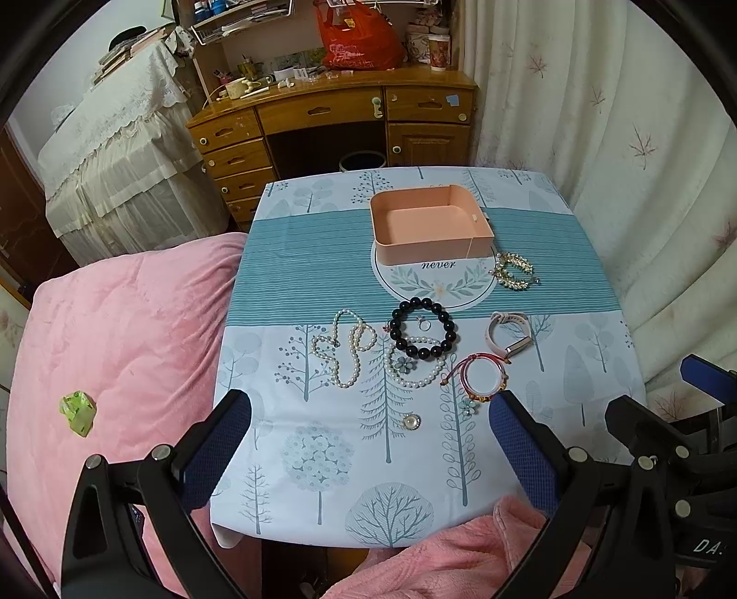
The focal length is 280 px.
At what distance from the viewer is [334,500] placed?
10.94 inches

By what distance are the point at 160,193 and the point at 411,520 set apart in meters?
1.528

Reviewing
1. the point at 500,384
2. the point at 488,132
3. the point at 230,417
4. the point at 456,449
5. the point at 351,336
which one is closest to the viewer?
the point at 230,417

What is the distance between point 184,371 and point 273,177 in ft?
3.184

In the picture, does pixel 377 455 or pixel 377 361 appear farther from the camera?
pixel 377 361

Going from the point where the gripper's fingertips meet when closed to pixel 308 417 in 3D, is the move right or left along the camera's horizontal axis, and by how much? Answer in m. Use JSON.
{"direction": "left", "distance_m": 0.072}

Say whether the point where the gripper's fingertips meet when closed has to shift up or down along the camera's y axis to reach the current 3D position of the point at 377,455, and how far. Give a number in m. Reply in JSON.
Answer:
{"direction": "down", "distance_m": 0.131}

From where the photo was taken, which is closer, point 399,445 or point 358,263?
point 399,445

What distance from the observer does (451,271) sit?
413 millimetres

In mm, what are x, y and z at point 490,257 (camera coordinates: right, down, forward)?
(199, -89, 421)

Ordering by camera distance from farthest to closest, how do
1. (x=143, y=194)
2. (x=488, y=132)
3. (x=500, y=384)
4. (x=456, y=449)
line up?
(x=143, y=194) → (x=488, y=132) → (x=500, y=384) → (x=456, y=449)

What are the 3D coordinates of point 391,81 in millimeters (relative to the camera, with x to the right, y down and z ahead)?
(87, -817, 757)

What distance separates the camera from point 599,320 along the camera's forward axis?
0.346 meters

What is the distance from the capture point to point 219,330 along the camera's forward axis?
0.591 metres

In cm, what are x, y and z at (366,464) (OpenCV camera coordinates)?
(0.0, 17.7, 29.7)

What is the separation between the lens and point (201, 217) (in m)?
1.195

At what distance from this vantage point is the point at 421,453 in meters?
0.298

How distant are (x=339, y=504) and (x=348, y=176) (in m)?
0.582

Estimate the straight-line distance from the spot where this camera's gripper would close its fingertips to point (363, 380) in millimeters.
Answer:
222

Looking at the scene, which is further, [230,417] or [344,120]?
[344,120]

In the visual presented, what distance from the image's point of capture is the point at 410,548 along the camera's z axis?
20.3cm

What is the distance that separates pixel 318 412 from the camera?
0.333 m

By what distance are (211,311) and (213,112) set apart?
901 millimetres

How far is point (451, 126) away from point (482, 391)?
1022 mm

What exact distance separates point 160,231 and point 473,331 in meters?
1.628

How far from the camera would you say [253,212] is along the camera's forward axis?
4.341ft

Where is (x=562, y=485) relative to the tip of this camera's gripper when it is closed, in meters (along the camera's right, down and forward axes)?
(0.055, 0.014, -0.076)
